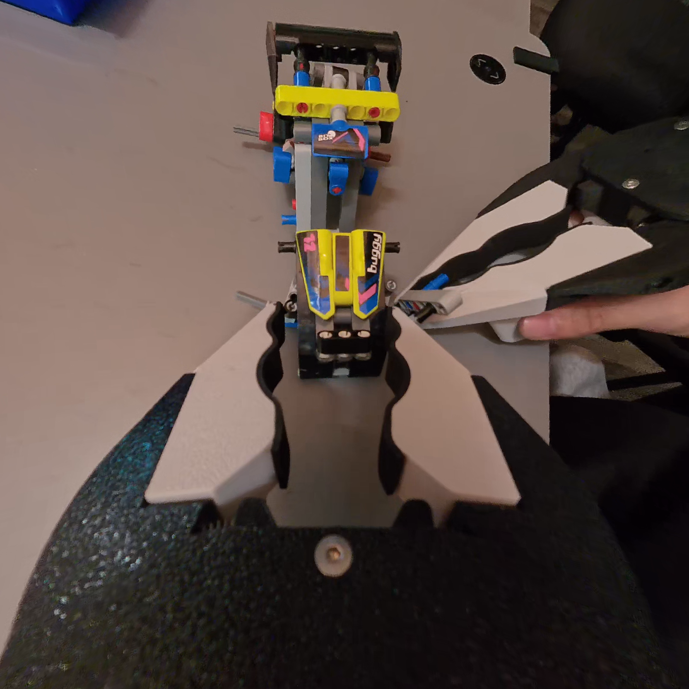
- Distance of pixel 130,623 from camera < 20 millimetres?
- No.
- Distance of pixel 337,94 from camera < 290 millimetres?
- Yes.
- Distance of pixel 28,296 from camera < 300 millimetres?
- Yes.
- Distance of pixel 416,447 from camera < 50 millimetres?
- No.
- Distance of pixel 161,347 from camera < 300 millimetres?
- Yes.
